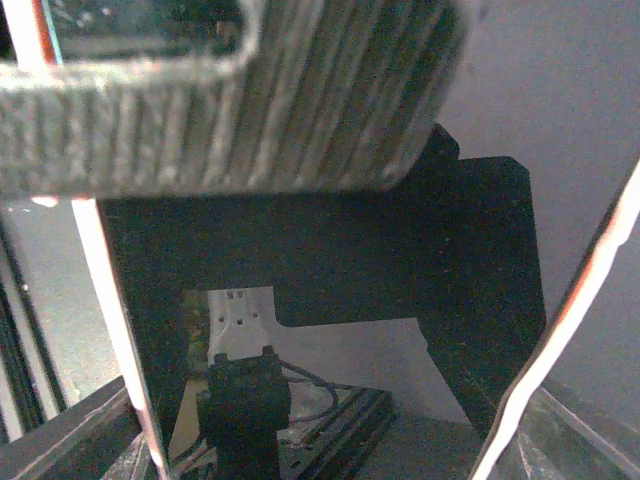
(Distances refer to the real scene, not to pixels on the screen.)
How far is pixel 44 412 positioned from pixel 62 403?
0.01 m

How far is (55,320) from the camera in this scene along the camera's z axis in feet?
1.08

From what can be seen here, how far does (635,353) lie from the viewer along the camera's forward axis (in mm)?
302

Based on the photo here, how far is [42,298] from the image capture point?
337 mm

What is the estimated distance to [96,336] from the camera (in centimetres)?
32.1

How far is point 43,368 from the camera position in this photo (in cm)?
31.1

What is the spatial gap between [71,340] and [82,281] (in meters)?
0.05

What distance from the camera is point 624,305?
31.6 cm

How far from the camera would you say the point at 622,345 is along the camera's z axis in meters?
0.30

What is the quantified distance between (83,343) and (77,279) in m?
0.06

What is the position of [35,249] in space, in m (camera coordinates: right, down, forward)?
(-0.259, 0.008, 0.358)

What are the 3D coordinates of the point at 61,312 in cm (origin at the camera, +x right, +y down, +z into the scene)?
(-21.8, 6.1, 33.1)

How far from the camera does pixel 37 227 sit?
1.210 ft

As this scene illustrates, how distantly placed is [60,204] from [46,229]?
0.03 meters

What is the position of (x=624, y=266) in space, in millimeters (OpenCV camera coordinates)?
(261, 21, 328)

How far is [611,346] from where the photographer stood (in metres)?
0.30
